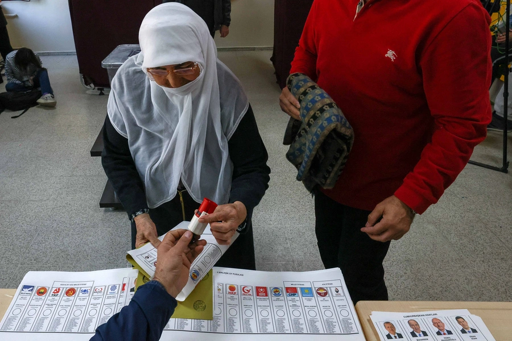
(1) how far the blue patterned scarf at (316, 134) from the yellow ballot paper at (194, 300)
No need to be exact.
Solution: The 3D distance between the blue patterned scarf at (316, 134) and the yellow ballot paper at (194, 300) comes to 2 ft.
(2) How far back from the lens is the eyeglasses at (166, 72)? No need to be exact.
Solution: The eyeglasses at (166, 72) is at a depth of 5 ft.
(3) How far off is the yellow ballot paper at (194, 300) from whoever took this picture? No need to be exact.
Solution: Seen from the camera, the yellow ballot paper at (194, 300) lies at a depth of 4 ft.
